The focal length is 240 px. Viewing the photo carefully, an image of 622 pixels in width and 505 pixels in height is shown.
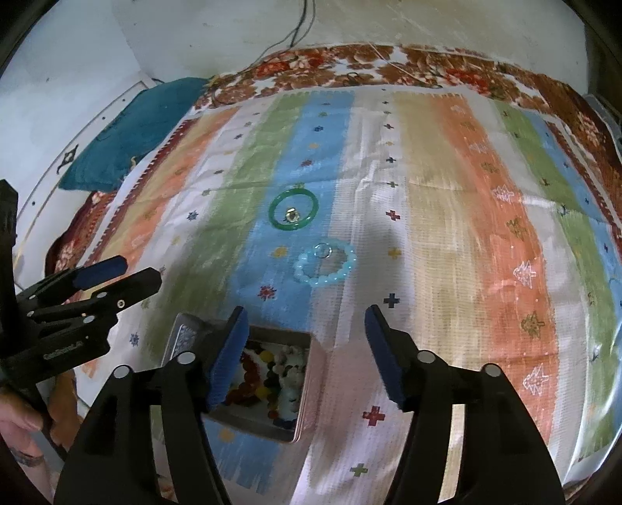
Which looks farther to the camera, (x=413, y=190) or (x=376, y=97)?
(x=376, y=97)

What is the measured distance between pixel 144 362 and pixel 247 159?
402 millimetres

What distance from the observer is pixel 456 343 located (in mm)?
197

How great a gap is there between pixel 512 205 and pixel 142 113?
1075mm

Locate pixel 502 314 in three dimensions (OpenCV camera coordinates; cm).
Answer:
(21.5, 6.8, 19.8)

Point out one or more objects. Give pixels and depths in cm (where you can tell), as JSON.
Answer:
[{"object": "green bangle", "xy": [294, 209]}, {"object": "metal tin", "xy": [303, 396], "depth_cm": 15.0}, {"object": "light blue bead bracelet", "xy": [324, 262]}]

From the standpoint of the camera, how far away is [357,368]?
207mm

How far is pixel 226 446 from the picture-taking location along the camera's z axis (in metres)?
0.177

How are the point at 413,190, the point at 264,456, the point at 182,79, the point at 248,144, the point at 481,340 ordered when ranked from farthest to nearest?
1. the point at 182,79
2. the point at 248,144
3. the point at 413,190
4. the point at 481,340
5. the point at 264,456

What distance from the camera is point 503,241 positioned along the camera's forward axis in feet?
0.777

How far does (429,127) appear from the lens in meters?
0.381

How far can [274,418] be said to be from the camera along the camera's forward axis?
0.636ft

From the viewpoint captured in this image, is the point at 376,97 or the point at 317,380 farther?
the point at 376,97

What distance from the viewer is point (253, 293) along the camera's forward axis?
0.280 metres

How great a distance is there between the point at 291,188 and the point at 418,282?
0.233 meters

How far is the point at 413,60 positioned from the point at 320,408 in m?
0.898

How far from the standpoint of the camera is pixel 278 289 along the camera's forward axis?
10.90 inches

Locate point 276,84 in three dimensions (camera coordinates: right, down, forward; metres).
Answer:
(-0.112, -0.558, 0.640)
